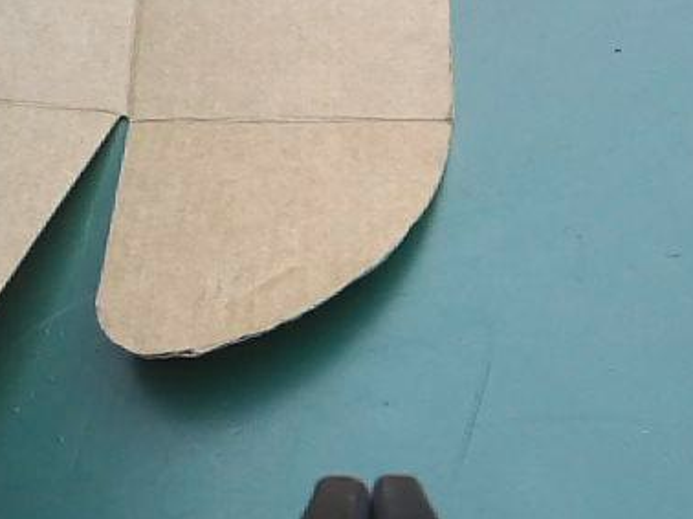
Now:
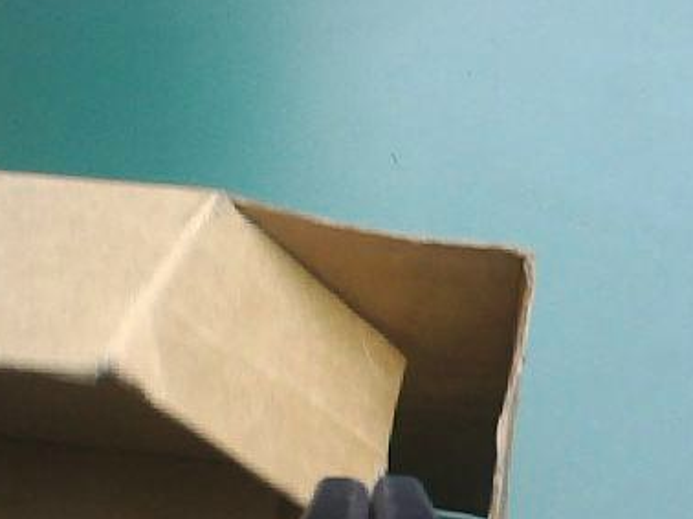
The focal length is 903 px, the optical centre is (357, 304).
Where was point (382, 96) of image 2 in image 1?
out of view
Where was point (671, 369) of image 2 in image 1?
out of view
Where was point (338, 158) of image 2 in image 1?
out of view
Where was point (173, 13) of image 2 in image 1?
out of view
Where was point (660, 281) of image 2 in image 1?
out of view
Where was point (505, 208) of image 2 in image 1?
out of view
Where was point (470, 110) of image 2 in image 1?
out of view
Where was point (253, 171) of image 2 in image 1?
out of view
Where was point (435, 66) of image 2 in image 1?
out of view
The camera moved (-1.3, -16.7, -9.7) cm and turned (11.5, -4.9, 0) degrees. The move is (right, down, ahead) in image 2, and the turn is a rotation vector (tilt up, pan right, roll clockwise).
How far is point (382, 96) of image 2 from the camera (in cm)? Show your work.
Match in image 1: out of view, so can't triangulate
Depth ≈ 58.9 cm
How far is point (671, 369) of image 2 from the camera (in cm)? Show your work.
Match in image 1: out of view, so can't triangulate
Depth ≈ 45.8 cm
